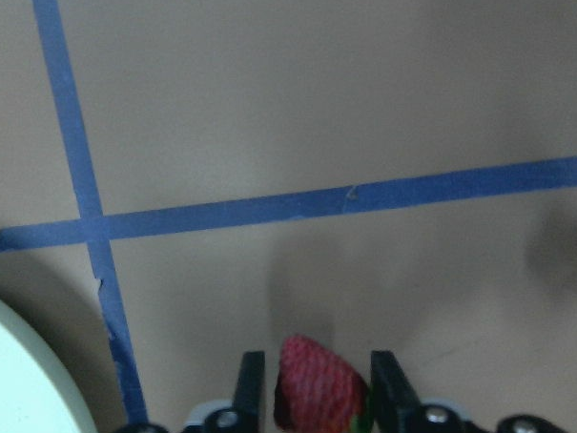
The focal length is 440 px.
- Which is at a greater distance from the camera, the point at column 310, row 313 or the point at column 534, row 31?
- The point at column 310, row 313
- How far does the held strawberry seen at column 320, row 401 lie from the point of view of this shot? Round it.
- ~14 centimeters
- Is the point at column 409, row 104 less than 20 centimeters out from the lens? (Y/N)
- Y
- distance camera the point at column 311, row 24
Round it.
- ~15 centimeters
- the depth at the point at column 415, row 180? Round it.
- ~15 centimeters
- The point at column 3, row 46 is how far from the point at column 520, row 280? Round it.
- ~20 centimeters
